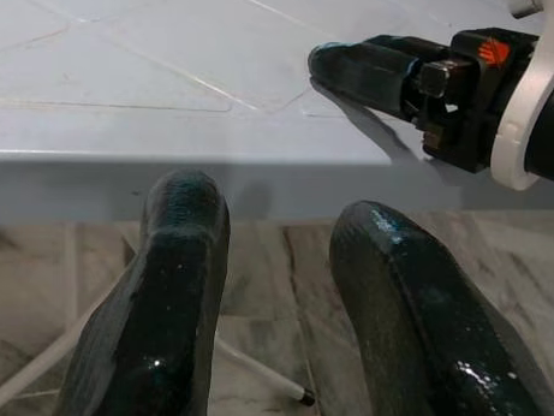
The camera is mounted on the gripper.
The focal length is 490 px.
(1) Range to point [3, 285]? Report lengths in m. No need to be exact.
Solution: Along the camera's viewing axis, point [3, 285] is 0.88 meters out.
(2) Please report the distance between the lens and point [304, 174]. Report lengths in m. No need to be exact.
Solution: In camera coordinates, point [304, 174] has a depth of 0.23 meters.
(3) Quick one: depth of point [379, 140]? Report lengths in m. No need to be exact.
Solution: The camera's distance to point [379, 140] comes out to 0.25 meters.
(4) Compare point [333, 331] with point [150, 78]: which one is closer to the camera?
Solution: Of point [150, 78] and point [333, 331], the one nearer the lens is point [150, 78].
(5) Calculate the distance from point [150, 78] to point [79, 1]. Report lengths in m. No need to be exact.
Solution: The real-world distance between point [150, 78] and point [79, 1] is approximately 0.08 meters.
(6) Range to point [279, 356]? Report lengths in m. No need to be exact.
Solution: In camera coordinates, point [279, 356] has a depth of 0.96 meters.
(7) How far does point [333, 331] sit from point [379, 140]? Report lengths in m. No need to be exact.
Solution: Straight-line distance, point [379, 140] to point [333, 331]: 0.83 meters.
